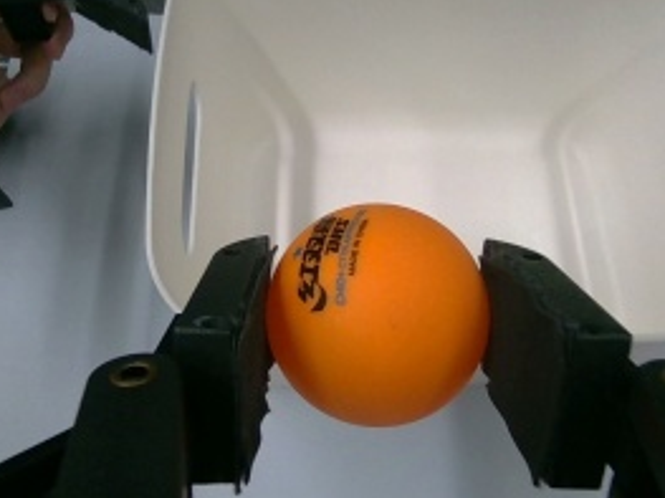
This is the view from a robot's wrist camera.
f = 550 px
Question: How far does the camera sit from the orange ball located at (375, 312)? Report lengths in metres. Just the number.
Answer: 0.082

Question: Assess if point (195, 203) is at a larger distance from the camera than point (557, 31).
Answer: nope

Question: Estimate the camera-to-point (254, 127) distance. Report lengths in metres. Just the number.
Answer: 0.331

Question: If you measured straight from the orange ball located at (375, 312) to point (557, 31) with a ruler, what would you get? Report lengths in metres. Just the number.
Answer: 0.275

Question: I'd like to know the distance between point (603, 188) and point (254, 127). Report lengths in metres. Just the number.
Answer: 0.221

